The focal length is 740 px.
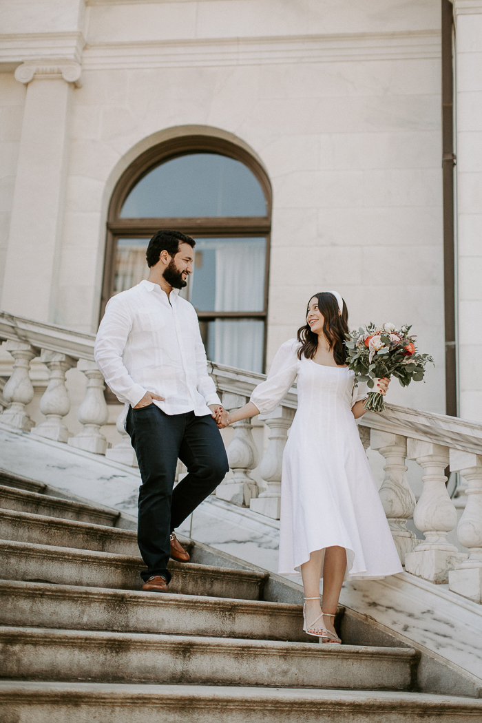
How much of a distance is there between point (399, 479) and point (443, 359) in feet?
10.5

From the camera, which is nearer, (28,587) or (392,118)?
(28,587)

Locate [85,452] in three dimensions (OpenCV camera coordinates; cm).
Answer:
(-106, 62, 504)

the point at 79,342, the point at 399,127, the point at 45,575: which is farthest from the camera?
the point at 399,127

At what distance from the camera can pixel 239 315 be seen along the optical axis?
25.8 feet

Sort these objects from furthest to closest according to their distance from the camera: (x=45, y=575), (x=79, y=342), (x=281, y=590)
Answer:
(x=79, y=342) > (x=281, y=590) > (x=45, y=575)

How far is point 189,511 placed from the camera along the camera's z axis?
12.4 feet

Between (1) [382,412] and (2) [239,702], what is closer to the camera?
(2) [239,702]

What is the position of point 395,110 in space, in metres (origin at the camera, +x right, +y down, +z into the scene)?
(1.62, -2.62, 7.69)

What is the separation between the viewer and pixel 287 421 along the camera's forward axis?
179 inches

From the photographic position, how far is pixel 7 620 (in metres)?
2.94

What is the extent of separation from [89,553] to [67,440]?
1849mm

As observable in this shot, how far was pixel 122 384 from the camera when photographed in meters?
3.55

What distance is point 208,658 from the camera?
304cm

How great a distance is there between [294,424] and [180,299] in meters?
0.94

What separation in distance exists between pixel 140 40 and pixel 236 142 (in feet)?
5.20

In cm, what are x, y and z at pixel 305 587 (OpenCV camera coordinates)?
(31, 107, 350)

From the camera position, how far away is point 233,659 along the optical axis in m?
3.08

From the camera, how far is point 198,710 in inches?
102

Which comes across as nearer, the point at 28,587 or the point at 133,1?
the point at 28,587

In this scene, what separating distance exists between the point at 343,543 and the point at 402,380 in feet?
2.98

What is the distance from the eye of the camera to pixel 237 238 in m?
8.16

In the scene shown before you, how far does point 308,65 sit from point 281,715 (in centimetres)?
694
